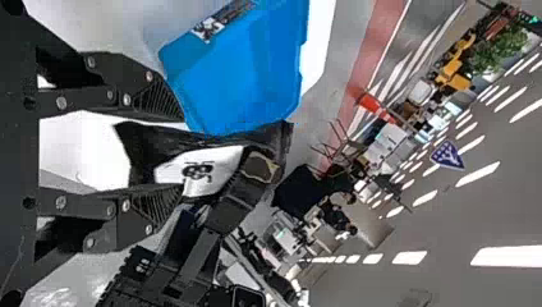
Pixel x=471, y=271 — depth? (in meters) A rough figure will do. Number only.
3.66

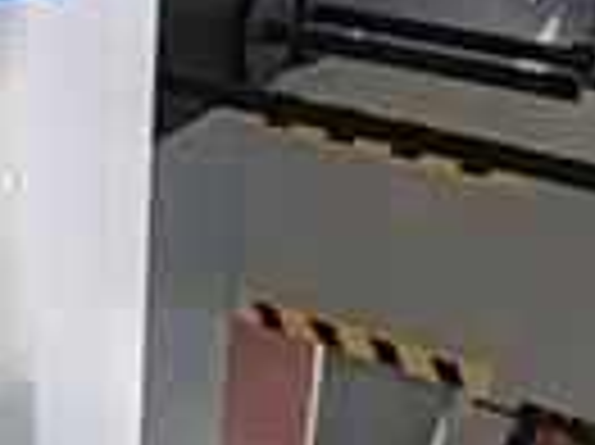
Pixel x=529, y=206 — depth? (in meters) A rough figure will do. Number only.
2.56

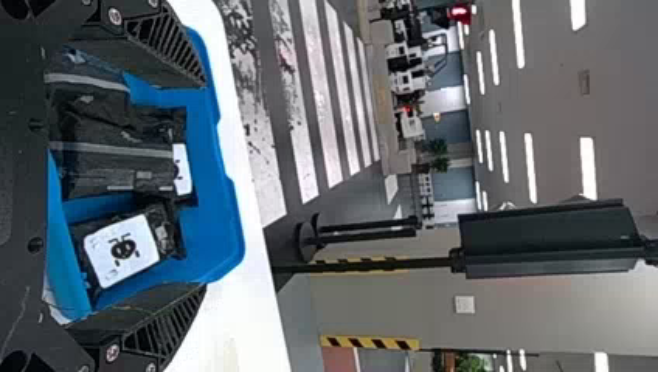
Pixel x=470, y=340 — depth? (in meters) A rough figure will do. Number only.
2.41

